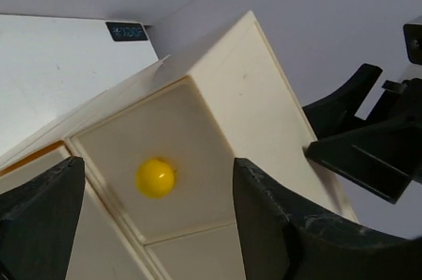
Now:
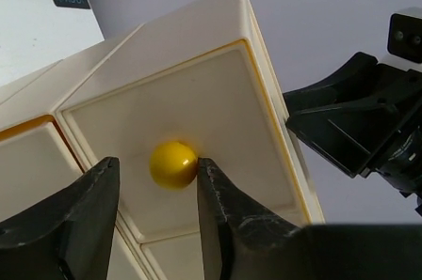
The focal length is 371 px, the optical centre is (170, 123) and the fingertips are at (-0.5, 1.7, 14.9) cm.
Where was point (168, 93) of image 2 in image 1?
[143, 120]
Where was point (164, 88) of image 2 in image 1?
[140, 117]
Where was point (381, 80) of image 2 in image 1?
[411, 97]
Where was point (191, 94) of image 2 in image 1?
[160, 120]
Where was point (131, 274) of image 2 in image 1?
[137, 271]
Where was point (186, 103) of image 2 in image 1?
[158, 128]
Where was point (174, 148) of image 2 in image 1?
[154, 164]
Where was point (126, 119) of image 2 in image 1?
[117, 142]
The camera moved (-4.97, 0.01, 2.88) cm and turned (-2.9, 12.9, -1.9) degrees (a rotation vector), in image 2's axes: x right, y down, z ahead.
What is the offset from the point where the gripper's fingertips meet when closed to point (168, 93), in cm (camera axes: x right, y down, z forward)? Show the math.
Same point in image 1: (143, 120)
Lens distortion: small
Without the rotation = (143, 120) rotated by (2.9, -12.9, 1.9) degrees = (56, 98)
Parallax in x = 56 - 168 = -112 px
Pixels from centre = 56 - 170 = -114 px
Depth = (focal length × move right - pixels from centre × move ahead) / parallax = (371 × (-4.97) - (-114) × 2.88) / (-112) = (-1843.87 - (-328.32)) / (-112) = -1515.55 / (-112) = 13.5 cm
Right of the camera = (x - centre x) × depth / focal length = (168 - 170) × 13.5 / 371 = -0.1 cm
Down from the camera = (y - centre y) × depth / focal length = (93 - 123) × 13.5 / 371 = -1.1 cm
From the fingertips = (right, down, depth) - fingertips = (-0.1, -1.1, 13.5) - (-0.5, 1.7, 14.9) = (0.4, -2.8, -1.4) cm
Between the fingers? no
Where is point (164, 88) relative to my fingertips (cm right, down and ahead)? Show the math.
Same point in image 1: (140, 117)
Lens distortion: small
Without the rotation = (140, 117) rotated by (2.9, -12.9, 1.9) degrees = (53, 95)
Parallax in x = 53 - 164 = -111 px
Pixels from centre = 53 - 170 = -117 px
Depth = (focal length × move right - pixels from centre × move ahead) / parallax = (371 × (-4.97) - (-117) × 2.88) / (-111) = (-1843.87 - (-336.96)) / (-111) = -1506.91 / (-111) = 13.6 cm
Right of the camera = (x - centre x) × depth / focal length = (164 - 170) × 13.6 / 371 = -0.2 cm
Down from the camera = (y - centre y) × depth / focal length = (88 - 123) × 13.6 / 371 = -1.3 cm
From the fingertips = (right, down, depth) - fingertips = (-0.2, -1.3, 13.6) - (-0.5, 1.7, 14.9) = (0.3, -3.0, -1.3) cm
Between the fingers? no
